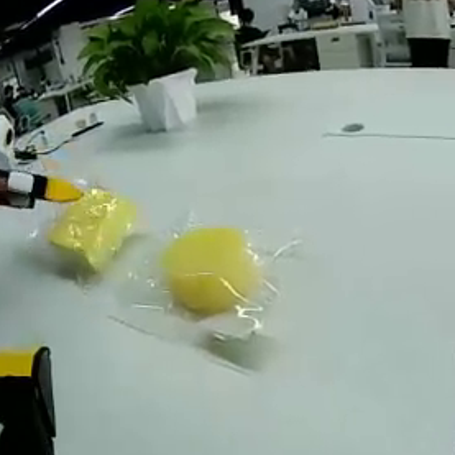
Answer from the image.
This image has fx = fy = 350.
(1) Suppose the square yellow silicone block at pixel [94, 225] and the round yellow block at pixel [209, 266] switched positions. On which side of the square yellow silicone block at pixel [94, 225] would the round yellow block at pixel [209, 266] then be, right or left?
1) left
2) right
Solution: 1
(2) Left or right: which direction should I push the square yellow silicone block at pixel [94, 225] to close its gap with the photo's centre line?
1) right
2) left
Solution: 1
